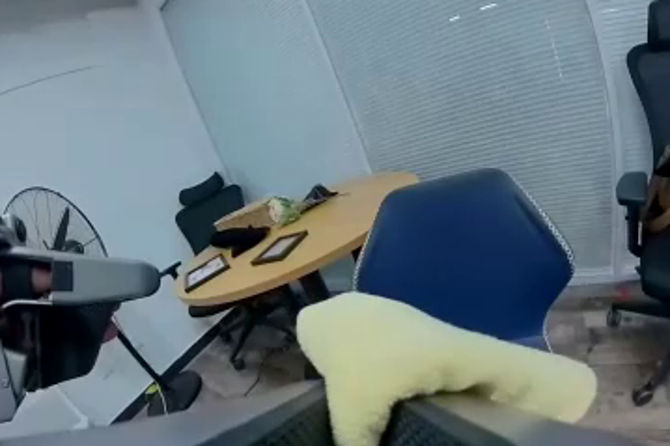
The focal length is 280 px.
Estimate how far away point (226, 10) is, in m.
1.23
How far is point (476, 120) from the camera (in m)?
1.04
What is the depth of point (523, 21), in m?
0.78
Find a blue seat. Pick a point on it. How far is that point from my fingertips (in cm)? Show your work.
Where the fingertips would meet: at (345, 371), depth ~ 10.7 cm
Blue seat: at (465, 249), depth ~ 55.7 cm
Ahead = object depth - fingertip depth = 55.7 - 10.7 = 45.0 cm
Right of the fingertips ~ 21.6 cm
Down from the fingertips ~ -3.2 cm
Total distance = sqrt(ahead**2 + right**2 + down**2) = sqrt(45.0**2 + 21.6**2 + (-3.2)**2) = 50.0 cm
